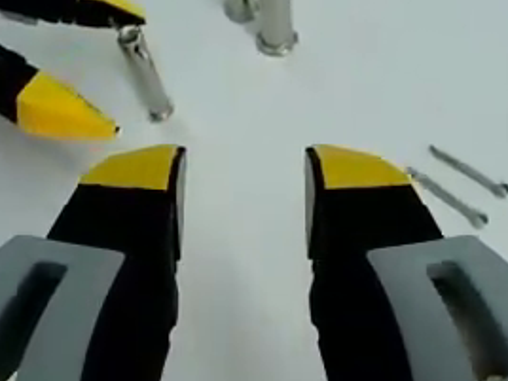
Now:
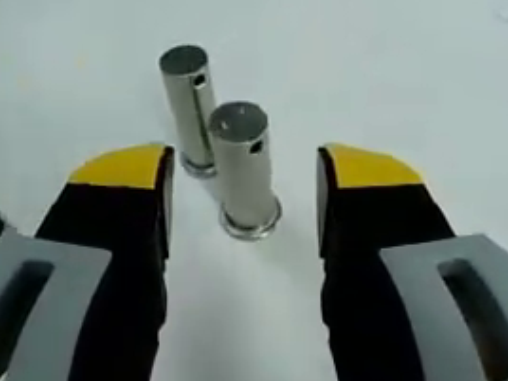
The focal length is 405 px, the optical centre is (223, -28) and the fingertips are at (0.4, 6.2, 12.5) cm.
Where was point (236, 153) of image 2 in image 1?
out of view
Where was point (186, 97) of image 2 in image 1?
out of view
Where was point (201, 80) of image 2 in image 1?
out of view
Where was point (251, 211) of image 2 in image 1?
[277, 33]
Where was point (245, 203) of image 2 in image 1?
[274, 27]
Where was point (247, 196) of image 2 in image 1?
[275, 20]
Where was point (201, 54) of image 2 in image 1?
out of view
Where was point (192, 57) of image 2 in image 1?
out of view
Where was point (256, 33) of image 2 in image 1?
out of view
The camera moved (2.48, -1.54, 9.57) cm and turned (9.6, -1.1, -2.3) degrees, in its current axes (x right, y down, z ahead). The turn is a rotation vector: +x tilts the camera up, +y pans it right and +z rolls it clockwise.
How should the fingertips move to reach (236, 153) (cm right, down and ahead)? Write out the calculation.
In image 1: out of view, so can't triangulate
Depth ≈ 12.0 cm
Right of the camera ≈ 0.4 cm
Down from the camera ≈ 5.8 cm
Offset = (right, down, depth) - fingertips = (0.4, 5.8, 12.0) - (0.4, 6.2, 12.5) = (0.0, -0.4, -0.5) cm
Would closing now pinch that exact spot? yes
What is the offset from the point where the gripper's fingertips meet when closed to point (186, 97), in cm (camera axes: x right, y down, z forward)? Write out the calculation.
In image 1: out of view, so can't triangulate
Depth ≈ 15.5 cm
Right of the camera ≈ -1.5 cm
Down from the camera ≈ 5.0 cm
Offset = (right, down, depth) - fingertips = (-1.5, 5.0, 15.5) - (0.4, 6.2, 12.5) = (-1.9, -1.2, 3.0) cm
Would closing now pinch that exact spot? no
